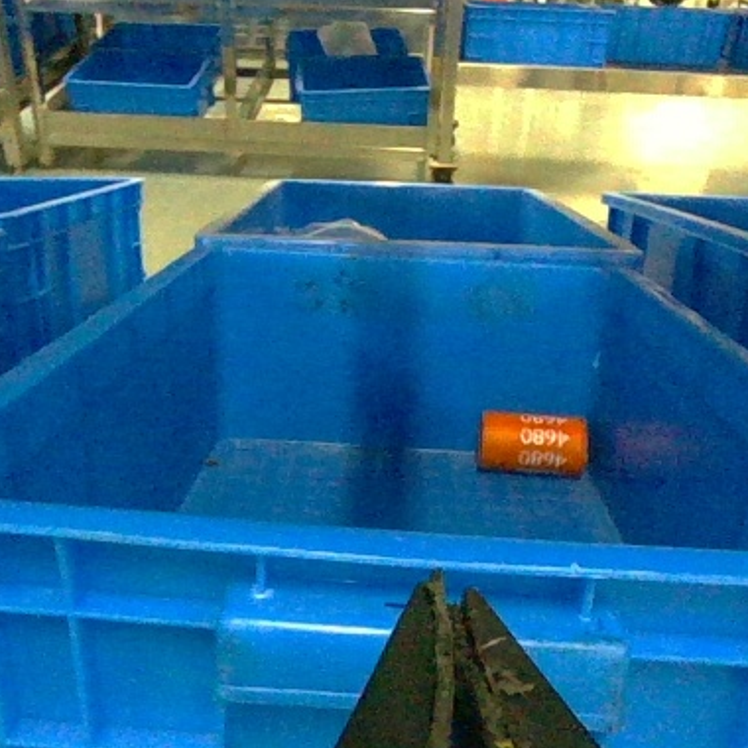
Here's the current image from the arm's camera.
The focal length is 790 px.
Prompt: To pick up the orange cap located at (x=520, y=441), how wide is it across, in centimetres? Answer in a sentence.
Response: The orange cap located at (x=520, y=441) is approximately 4.2 centimetres in width.

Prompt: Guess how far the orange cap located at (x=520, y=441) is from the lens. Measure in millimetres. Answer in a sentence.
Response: Looking through the camera, the orange cap located at (x=520, y=441) is about 584 millimetres away.

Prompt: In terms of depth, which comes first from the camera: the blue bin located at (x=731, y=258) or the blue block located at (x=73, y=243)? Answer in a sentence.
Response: Of the blue bin located at (x=731, y=258) and the blue block located at (x=73, y=243), nearest the camera position is the blue bin.

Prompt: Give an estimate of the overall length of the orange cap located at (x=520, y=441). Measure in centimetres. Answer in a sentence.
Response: In real life, the orange cap located at (x=520, y=441) is about 7.8 centimetres long.

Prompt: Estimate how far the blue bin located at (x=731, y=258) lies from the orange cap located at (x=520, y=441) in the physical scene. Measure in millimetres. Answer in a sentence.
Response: Between the orange cap located at (x=520, y=441) and the blue bin located at (x=731, y=258), the distance is 272 millimetres.

